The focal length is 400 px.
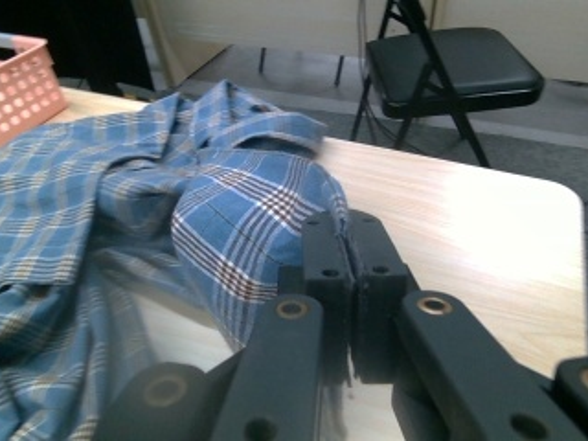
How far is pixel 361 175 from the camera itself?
37.8 centimetres

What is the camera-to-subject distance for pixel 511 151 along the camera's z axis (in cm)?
138.8

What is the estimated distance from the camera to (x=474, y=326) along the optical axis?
6.4 cm

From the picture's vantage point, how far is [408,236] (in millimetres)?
320

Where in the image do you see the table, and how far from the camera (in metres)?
[465,221], 0.326 metres

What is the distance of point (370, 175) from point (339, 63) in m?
1.639

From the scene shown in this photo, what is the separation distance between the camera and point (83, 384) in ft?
0.782

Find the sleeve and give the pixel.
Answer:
[245,221]

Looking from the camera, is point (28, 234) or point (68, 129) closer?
point (28, 234)

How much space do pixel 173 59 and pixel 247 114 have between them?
1655mm

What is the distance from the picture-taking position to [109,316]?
27.8 centimetres

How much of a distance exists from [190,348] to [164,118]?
0.276 m

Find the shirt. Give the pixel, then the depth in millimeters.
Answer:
[24,228], 307 millimeters

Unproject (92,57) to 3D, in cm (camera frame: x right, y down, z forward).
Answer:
(-74.0, -60.0, 147.8)

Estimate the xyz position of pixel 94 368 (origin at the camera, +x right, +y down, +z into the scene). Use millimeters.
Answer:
(-120, 89, 243)

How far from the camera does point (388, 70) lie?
3.311 feet

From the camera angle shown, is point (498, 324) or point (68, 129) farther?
point (68, 129)

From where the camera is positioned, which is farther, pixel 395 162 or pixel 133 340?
pixel 395 162

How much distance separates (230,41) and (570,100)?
4.581ft

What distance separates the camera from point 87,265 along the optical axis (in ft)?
0.948
